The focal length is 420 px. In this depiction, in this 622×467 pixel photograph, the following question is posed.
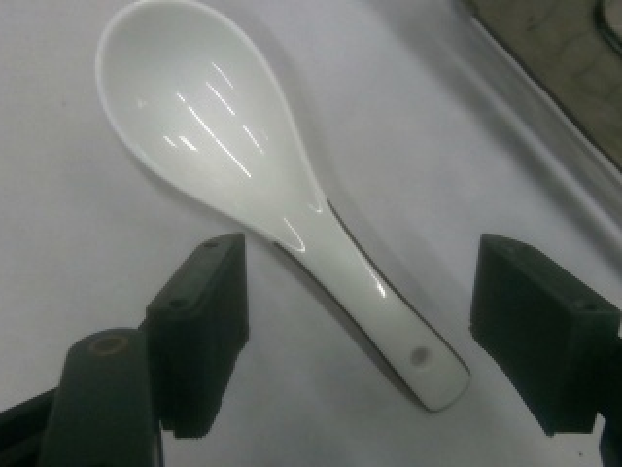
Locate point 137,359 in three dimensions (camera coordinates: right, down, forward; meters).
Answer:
(-0.025, 0.018, 0.062)

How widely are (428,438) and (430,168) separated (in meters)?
0.081

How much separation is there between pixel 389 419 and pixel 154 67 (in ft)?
0.388

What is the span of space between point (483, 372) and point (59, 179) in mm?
139

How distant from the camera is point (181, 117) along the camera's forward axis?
11.3cm

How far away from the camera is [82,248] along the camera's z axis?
0.414 ft

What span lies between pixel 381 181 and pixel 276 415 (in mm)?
76

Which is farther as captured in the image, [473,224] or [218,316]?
[473,224]

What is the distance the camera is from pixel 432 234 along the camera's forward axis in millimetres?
127

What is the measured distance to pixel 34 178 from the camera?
127 mm

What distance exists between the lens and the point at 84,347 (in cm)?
6.5

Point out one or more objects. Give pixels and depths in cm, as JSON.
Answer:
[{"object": "table", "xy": [6, 242], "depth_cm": 12.6}]

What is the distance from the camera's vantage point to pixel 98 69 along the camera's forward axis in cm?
10.5

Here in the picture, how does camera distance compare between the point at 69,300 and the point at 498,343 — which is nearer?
the point at 498,343

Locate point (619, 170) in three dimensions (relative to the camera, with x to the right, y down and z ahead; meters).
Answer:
(0.093, -0.019, 0.124)

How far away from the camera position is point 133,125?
11.0cm

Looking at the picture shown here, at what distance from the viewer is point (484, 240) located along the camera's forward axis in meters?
0.093
